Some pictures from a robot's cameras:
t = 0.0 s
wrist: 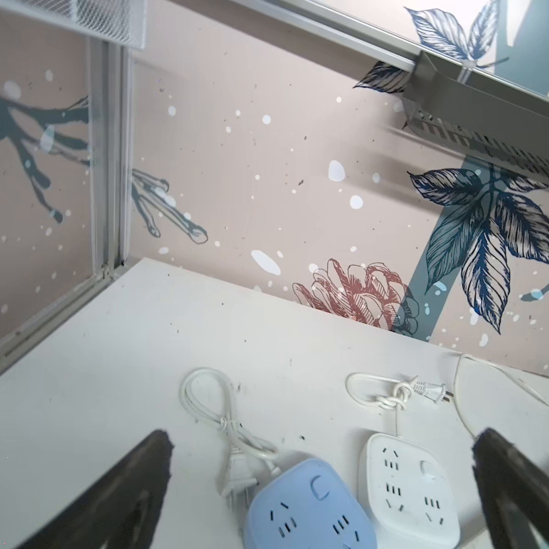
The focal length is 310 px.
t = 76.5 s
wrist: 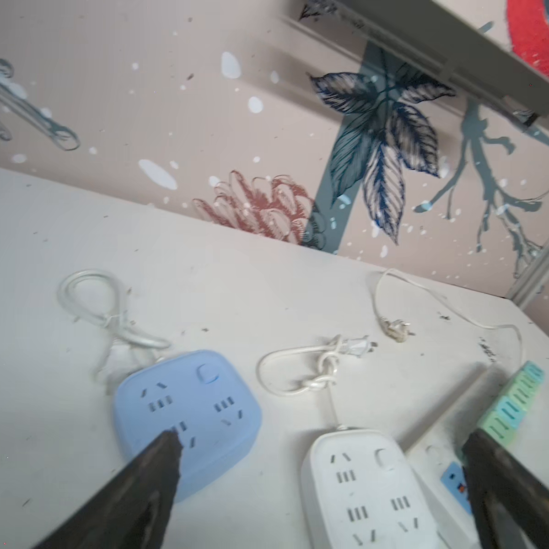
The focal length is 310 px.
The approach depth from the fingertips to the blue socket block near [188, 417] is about 10.5 centimeters.
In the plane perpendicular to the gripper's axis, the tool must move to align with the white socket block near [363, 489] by 3.6 centimeters to the right and 17.2 centimeters down.
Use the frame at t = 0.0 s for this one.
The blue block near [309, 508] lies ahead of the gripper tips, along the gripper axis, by 9.5 centimeters.
